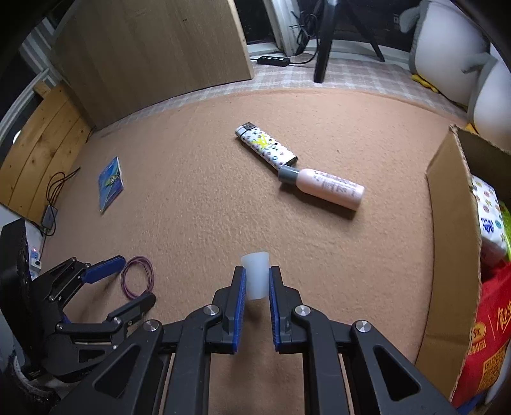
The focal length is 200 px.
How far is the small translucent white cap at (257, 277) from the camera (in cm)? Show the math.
Physical span ≈ 3.0 cm
Opposite edges: (254, 253), (260, 299)
Apparent span = √((260 - 254)² + (299 - 253)²) = 46 px
Distance from the camera = focal length × physical span / apparent span = 200 × 3.0 / 46 = 13.0 cm
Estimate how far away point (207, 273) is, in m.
0.162
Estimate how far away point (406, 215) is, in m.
0.132
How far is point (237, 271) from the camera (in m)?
0.116
